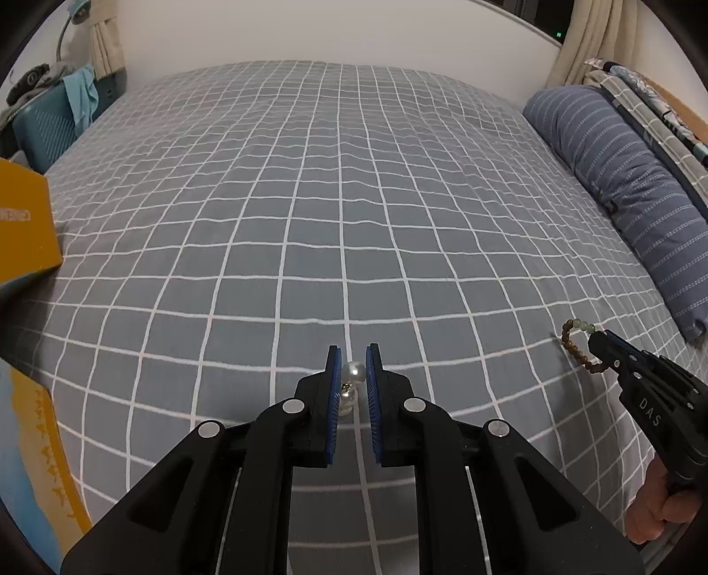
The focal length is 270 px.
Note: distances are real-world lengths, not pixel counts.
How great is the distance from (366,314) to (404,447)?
132 millimetres

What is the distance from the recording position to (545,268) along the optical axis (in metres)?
0.260

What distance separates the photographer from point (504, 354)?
0.183 m

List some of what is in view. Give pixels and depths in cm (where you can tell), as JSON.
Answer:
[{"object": "yellow box", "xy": [22, 221]}, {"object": "bracelet", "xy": [573, 343]}, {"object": "blue striped pillow", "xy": [629, 190]}, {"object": "grey checked bedspread", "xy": [310, 199], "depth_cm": 27.2}]

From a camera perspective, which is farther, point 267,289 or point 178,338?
point 267,289

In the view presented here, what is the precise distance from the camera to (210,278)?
0.634 feet

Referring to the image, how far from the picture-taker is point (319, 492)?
0.379 feet

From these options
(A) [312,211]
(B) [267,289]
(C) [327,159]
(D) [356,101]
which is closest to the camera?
(B) [267,289]

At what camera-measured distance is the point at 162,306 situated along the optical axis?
17.1cm

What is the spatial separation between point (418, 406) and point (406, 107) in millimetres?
664

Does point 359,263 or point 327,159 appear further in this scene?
point 327,159

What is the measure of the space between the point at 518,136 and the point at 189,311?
33.48 inches

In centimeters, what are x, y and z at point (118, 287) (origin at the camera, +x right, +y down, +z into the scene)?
(-20.5, -0.2, 17.3)

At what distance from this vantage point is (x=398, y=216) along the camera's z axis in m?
0.275

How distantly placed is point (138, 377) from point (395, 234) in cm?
24.8

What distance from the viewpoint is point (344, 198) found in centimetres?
28.1

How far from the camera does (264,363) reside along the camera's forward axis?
16.0cm

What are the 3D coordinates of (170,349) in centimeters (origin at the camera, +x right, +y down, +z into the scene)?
(-12.3, 4.0, 15.2)
